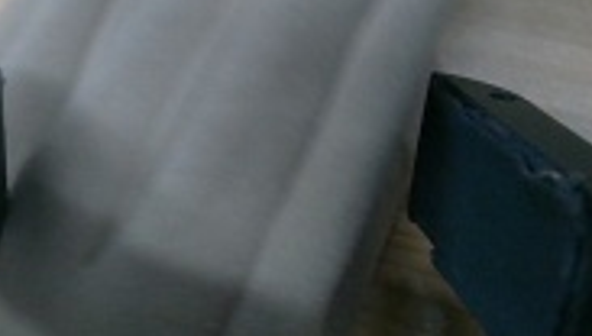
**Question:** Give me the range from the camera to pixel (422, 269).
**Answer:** 112 mm

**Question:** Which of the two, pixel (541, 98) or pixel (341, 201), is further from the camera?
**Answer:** pixel (541, 98)

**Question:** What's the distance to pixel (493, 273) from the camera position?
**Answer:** 85 mm

